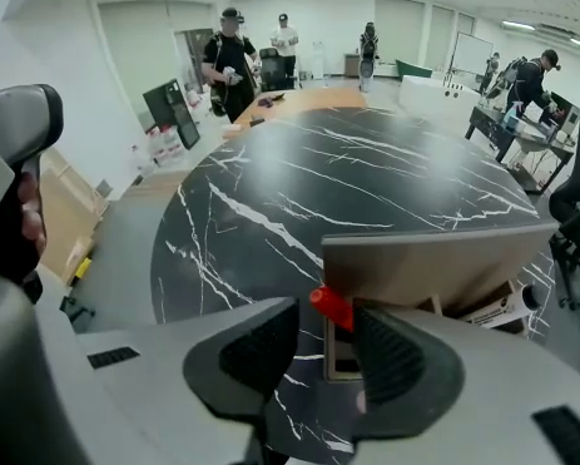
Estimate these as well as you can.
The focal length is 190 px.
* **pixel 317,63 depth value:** 3.9 m
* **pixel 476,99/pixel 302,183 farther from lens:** Pixel 476,99
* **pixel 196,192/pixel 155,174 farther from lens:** Pixel 155,174
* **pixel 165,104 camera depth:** 2.2 m
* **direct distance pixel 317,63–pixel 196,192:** 5.8 m
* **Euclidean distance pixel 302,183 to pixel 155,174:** 3.0 m
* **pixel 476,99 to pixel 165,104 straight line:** 5.5 m
